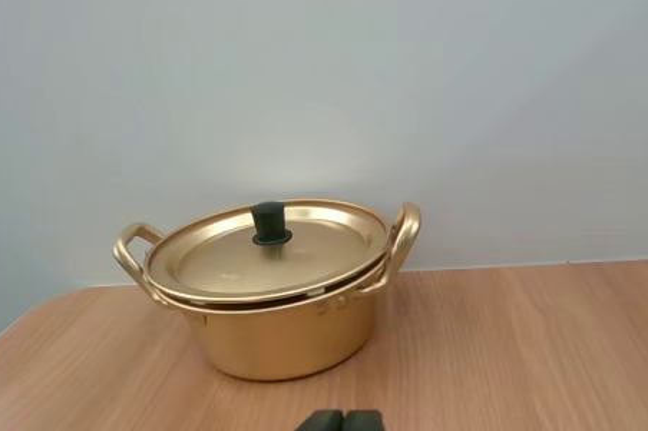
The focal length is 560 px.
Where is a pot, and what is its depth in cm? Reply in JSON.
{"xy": [283, 330], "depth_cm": 33.8}
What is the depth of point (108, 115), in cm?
44.0
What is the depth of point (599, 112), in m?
0.430
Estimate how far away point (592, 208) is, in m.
0.470
